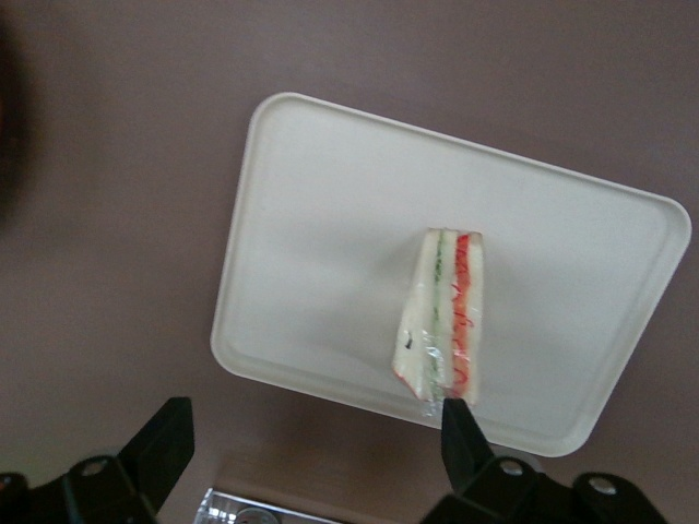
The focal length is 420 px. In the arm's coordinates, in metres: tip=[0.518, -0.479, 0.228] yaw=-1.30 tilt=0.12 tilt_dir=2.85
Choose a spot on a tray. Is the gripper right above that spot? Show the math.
Tray: at (318, 240)
Spot straight below the gripper: (352, 260)
Gap right in the image ≈ -0.031 m
Gap up in the image ≈ 0.018 m
Image right, in the arm's axes = (cos(yaw), sin(yaw)) = (cos(-1.30), sin(-1.30)) = (0.267, -0.964)
Image up, in the arm's axes = (-sin(yaw), cos(yaw)) = (0.964, 0.267)
Move = gap right × image right + gap up × image up = -0.031 × (0.267, -0.964) + 0.018 × (0.964, 0.267) = (0.009, 0.035) m
Goal = tip + move = (0.518, -0.479) + (0.009, 0.035) = (0.527, -0.444) m
Length of the move = √(0.009² + 0.035²) = 0.036 m
Lined up (within 0.02 m)? 0.036 ≥ 0.02, so no
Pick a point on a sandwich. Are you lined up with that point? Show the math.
Sandwich: at (442, 329)
Spot straight below the gripper: (352, 260)
Gap right in the image ≈ 0.076 m
Gap up in the image ≈ -0.047 m
Image right, in the arm's axes = (cos(yaw), sin(yaw)) = (cos(-1.30), sin(-1.30)) = (0.267, -0.964)
Image up, in the arm's axes = (-sin(yaw), cos(yaw)) = (0.964, 0.267)
Move = gap right × image right + gap up × image up = 0.076 × (0.267, -0.964) + (-0.047) × (0.964, 0.267) = (-0.025, -0.086) m
Goal = tip + move = (0.518, -0.479) + (-0.025, -0.086) = (0.493, -0.565) m
Length of the move = √((-0.025)² + (-0.086)²) = 0.090 m
Lined up (within 0.02 m)? 0.090 ≥ 0.02, so no
